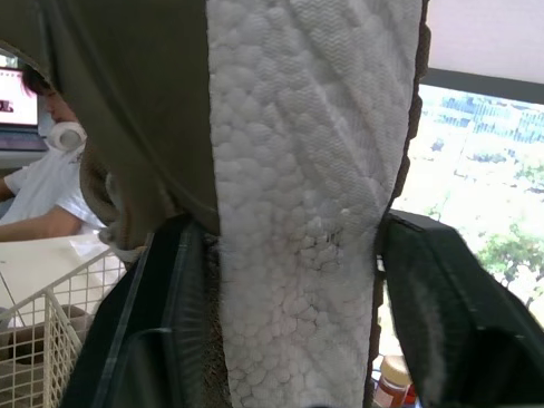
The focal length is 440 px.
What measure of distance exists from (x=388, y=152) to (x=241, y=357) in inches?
2.07

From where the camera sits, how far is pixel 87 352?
62mm

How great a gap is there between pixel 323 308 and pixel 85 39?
72 millimetres

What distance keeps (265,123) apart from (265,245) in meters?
0.02

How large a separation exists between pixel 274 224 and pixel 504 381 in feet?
0.15

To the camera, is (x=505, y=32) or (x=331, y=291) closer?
(x=331, y=291)

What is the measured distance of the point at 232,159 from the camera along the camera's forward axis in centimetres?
8.0

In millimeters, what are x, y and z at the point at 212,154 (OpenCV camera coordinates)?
(-12, -10, 85)

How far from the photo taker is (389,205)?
9.4 centimetres

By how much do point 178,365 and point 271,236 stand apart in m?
0.03

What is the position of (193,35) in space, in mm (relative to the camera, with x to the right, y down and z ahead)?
(-14, -30, 77)

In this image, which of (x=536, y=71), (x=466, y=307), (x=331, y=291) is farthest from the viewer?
(x=536, y=71)

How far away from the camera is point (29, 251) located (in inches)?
29.21

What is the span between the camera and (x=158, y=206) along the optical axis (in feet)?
0.31

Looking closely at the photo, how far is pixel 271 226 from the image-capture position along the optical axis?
0.08 m

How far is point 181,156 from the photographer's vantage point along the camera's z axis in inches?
3.45

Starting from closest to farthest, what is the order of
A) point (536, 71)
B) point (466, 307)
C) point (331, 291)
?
point (466, 307) < point (331, 291) < point (536, 71)

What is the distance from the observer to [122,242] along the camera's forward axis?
0.11m

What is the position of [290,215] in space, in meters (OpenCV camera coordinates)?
(0.003, 0.002, 0.084)

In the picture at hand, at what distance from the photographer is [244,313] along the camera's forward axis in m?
0.09

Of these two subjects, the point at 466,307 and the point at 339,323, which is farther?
the point at 339,323
